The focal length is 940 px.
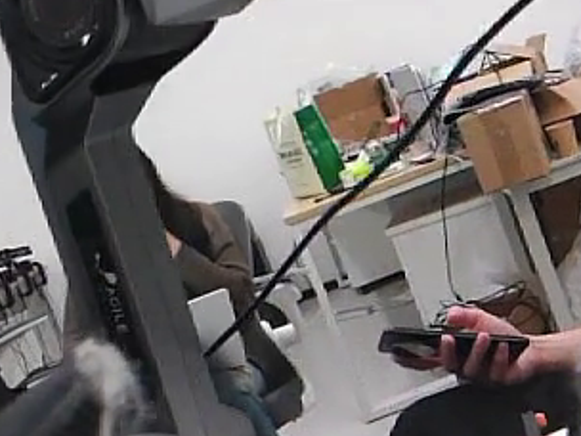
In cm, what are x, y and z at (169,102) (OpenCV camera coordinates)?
(-52.9, -50.6, 410.0)

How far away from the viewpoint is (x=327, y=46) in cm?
399.1

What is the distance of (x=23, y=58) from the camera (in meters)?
0.437

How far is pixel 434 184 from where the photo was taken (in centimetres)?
314.4

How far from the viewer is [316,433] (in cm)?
296.5

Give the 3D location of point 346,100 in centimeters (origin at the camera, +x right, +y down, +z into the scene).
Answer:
(23.6, -49.1, 388.1)

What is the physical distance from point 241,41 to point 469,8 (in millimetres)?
980

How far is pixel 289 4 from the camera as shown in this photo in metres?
3.980

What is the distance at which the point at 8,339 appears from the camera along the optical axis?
3842 mm

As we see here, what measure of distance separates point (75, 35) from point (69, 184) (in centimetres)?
7.4

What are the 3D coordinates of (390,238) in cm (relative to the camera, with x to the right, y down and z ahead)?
(32.7, 6.5, 302.5)

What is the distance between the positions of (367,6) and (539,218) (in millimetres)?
1727

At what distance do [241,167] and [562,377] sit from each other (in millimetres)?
3083

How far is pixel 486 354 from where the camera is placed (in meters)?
1.101

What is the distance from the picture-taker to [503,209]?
105.40 inches

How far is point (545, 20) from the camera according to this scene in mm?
3524

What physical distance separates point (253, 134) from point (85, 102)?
3.654 metres
